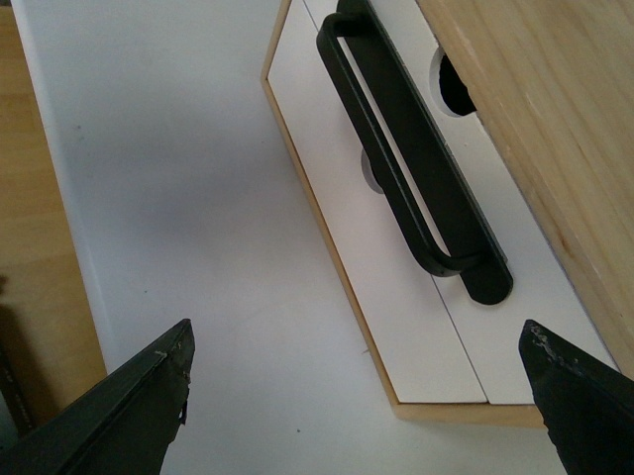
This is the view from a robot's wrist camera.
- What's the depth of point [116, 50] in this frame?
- Maybe 36.6 centimetres.
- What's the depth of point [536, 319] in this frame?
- Maybe 18.2 centimetres.
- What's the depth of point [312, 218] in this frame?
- Maybe 36.6 centimetres.
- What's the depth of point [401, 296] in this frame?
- Maybe 27.5 centimetres.
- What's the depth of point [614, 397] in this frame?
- Maybe 7.2 centimetres.
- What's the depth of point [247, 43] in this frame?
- Maybe 42.0 centimetres.
